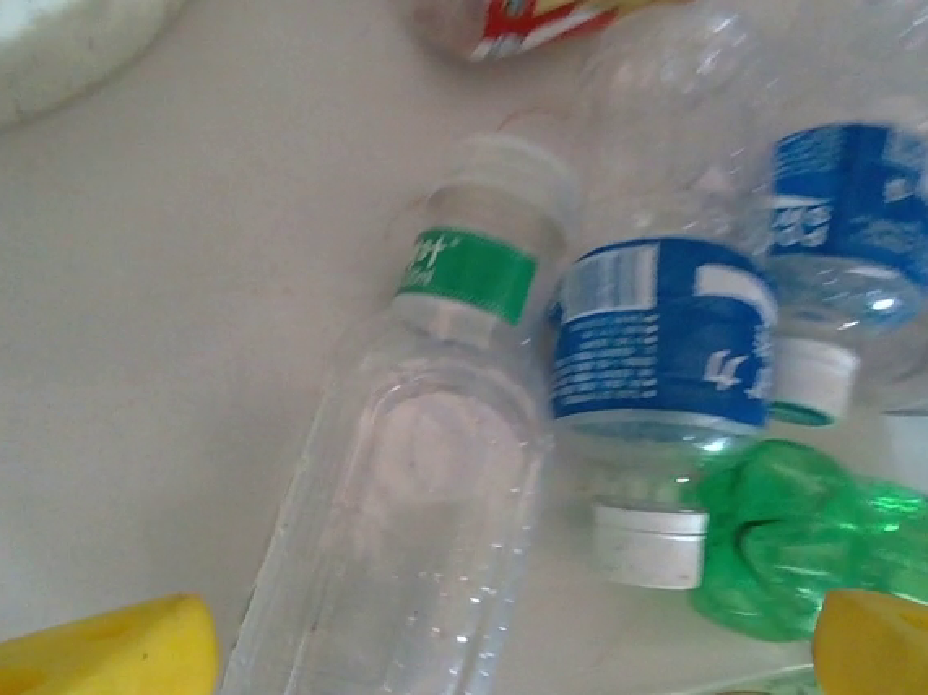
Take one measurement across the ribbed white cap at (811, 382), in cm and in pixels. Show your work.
Real size ≈ 2.7 cm
Opposite edges: (805, 423), (819, 342)
Apparent size = √((819 − 805)² + (423 − 342)²) = 82 px
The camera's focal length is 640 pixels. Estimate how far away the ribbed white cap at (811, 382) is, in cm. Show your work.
Depth = focal length × real size / apparent size = 640 × 2.7 / 82 = 21.1 cm
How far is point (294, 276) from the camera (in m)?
0.187
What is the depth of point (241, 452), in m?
0.179
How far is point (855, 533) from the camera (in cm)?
18.3
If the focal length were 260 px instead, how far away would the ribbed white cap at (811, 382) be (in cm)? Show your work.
Depth = focal length × real size / apparent size = 260 × 2.7 / 82 = 8.6 cm
